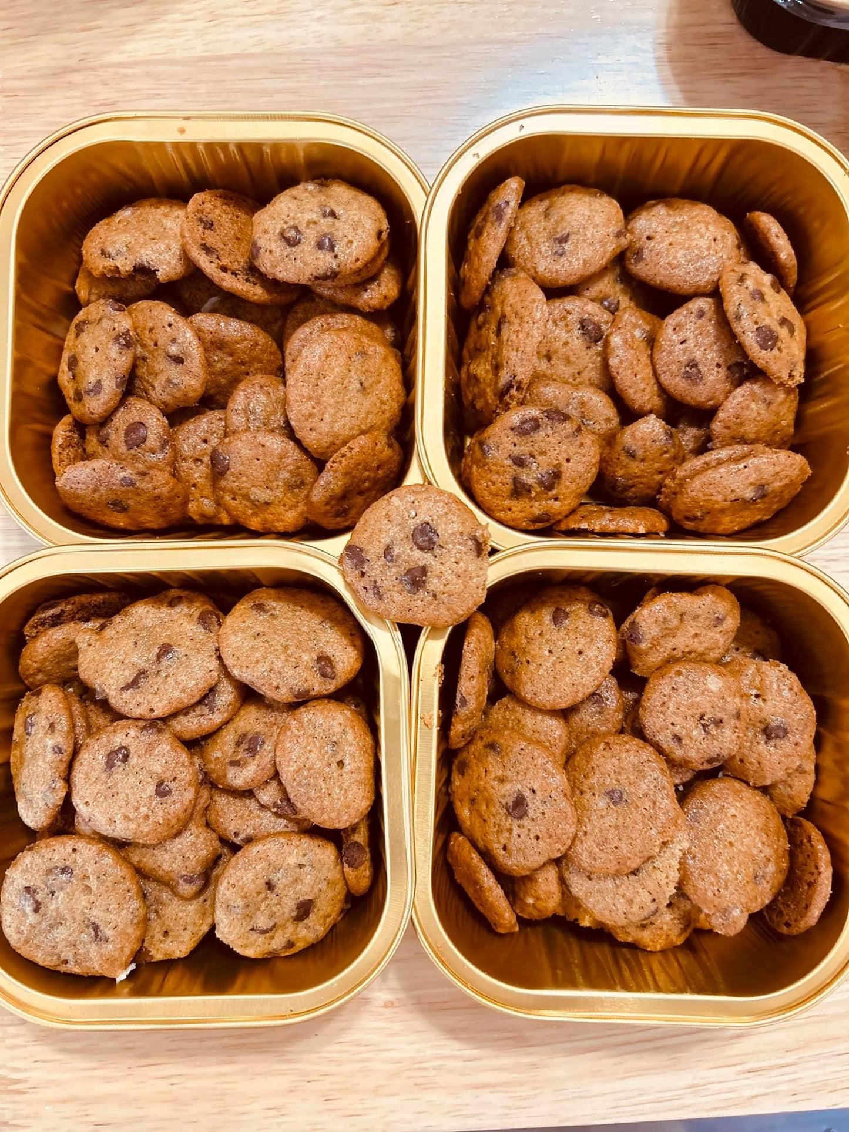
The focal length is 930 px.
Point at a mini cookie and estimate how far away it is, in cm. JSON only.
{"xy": [731, 852], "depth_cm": 26.5}
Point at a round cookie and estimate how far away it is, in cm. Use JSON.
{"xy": [502, 345], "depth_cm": 26.7}
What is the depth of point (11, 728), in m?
0.28
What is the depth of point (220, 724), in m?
0.28
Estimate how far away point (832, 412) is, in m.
0.28
